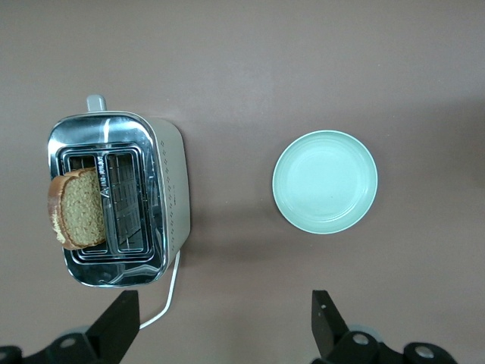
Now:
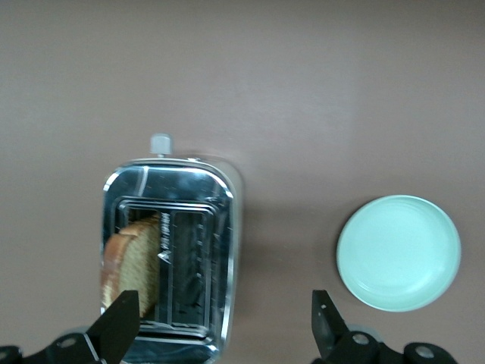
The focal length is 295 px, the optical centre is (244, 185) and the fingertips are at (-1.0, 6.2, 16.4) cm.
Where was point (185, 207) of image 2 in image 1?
[115, 149]
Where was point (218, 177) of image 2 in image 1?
[139, 121]
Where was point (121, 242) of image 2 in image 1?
[63, 180]
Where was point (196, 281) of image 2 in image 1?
[135, 211]
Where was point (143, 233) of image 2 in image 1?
[84, 176]
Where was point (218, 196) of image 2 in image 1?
[140, 136]
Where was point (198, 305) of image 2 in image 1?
[140, 231]
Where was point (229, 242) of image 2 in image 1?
[156, 174]
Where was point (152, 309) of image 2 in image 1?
[103, 240]
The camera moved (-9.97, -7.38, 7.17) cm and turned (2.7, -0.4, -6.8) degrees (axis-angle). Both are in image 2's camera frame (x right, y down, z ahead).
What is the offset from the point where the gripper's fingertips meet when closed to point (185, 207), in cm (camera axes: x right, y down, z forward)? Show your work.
In image 1: (115, 149)
Lens distortion: small
Without the rotation = (115, 149) rotated by (-2.7, 0.4, 6.8) degrees = (122, 148)
Shift in x = 122 − 185 = -63 px
Pixels from centre = 122 − 244 = -122 px
Depth = (focal length × move right − pixels from centre × move ahead) ÷ shift = (295 × (-9.97) − (-122) × 7.17) ÷ (-63) = (-2941.15 − (-874.74)) ÷ (-63) = -2066.41 ÷ (-63) = 32.8 cm
Right of the camera = (x − centre x) × depth ÷ focal length = (185 − 244) × 32.8 ÷ 295 = -6.6 cm
Down from the camera = (y − centre y) × depth ÷ focal length = (207 − 185) × 32.8 ÷ 295 = 2.4 cm
From the fingertips = (right, down, depth) − fingertips = (-6.6, 2.4, 32.8) − (-1.0, 6.2, 16.4) = (-5.6, -3.8, 16.4) cm
Between the fingers? no
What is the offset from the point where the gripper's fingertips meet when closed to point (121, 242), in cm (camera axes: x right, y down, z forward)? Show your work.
In image 1: (63, 180)
Lens distortion: small
Without the rotation = (63, 180) rotated by (-2.7, 0.4, 6.8) degrees = (67, 173)
Shift in y = 173 − 242 = -69 px
Pixels from centre = 173 − 185 = -12 px
Depth = (focal length × move down − pixels from centre × move ahead) ÷ shift = (295 × (-7.38) − (-12) × 7.17) ÷ (-69) = (-2177.1 − (-86.04)) ÷ (-69) = -2091.06 ÷ (-69) = 30.3 cm
Right of the camera = (x − centre x) × depth ÷ focal length = (121 − 244) × 30.3 ÷ 295 = -12.6 cm
Down from the camera = (y − centre y) × depth ÷ focal length = (242 − 185) × 30.3 ÷ 295 = 5.9 cm
From the fingertips = (right, down, depth) − fingertips = (-12.6, 5.9, 30.3) − (-1.0, 6.2, 16.4) = (-11.6, -0.3, 13.9) cm
Between the fingers? no
